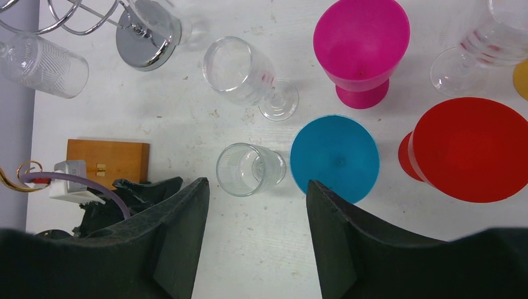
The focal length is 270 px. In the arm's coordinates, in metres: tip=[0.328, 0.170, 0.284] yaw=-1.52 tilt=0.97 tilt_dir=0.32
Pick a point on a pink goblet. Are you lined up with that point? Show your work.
Pink goblet: at (362, 34)
Where the gripper would land if it went straight down: (302, 174)
Offset right in the picture: about 0.056 m
Offset up in the picture: about 0.133 m
Picture right, in the arm's axes = (cos(yaw), sin(yaw)) = (cos(-1.52), sin(-1.52)) = (0.051, -0.999)
Picture up, in the arm's axes = (-sin(yaw), cos(yaw)) = (0.999, 0.051)
Move = offset right * picture right + offset up * picture up = 0.056 * (0.051, -0.999) + 0.133 * (0.999, 0.051) = (0.136, -0.049) m
Target = tip + move = (0.328, 0.170) + (0.136, -0.049) = (0.464, 0.121) m
Length of the move = sqrt(0.136^2 + (-0.049)^2) = 0.145 m
Lined up (within 0.02 m)? 0.145 >= 0.02, so no
